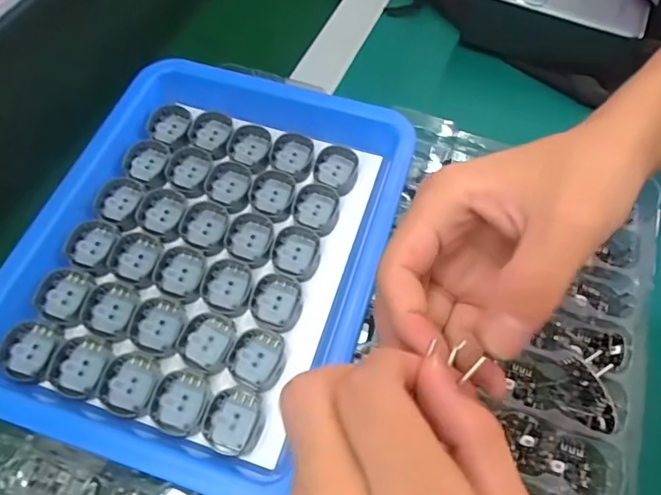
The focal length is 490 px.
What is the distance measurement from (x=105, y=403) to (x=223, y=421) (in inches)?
2.22

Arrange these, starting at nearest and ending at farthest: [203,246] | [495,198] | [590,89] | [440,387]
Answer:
[440,387] < [495,198] < [203,246] < [590,89]

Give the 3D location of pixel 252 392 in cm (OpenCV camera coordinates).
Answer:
(-3.7, 6.9, 23.5)

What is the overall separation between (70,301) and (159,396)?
7.1cm

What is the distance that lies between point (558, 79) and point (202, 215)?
1.013 feet

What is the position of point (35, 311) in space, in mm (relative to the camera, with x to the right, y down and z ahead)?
(-149, 32, 249)

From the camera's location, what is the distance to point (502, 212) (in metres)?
0.183

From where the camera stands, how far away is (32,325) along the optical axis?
0.247m

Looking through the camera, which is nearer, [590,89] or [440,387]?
[440,387]

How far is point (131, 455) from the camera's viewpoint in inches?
8.09

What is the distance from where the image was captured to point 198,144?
30.3cm

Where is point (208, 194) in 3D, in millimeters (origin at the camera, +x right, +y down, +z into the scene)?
(-70, -31, 285)

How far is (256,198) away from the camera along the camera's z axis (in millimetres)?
284

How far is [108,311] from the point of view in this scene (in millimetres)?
251

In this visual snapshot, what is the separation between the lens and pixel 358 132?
0.299m

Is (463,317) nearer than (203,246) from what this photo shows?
Yes

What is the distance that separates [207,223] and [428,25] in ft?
0.983

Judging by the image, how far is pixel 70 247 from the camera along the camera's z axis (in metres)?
0.267

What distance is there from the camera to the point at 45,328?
247mm

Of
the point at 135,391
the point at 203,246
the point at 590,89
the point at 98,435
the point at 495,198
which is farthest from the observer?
the point at 590,89

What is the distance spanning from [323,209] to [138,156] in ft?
0.382

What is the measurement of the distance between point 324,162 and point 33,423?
0.196 metres

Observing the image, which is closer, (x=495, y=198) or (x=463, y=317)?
(x=495, y=198)
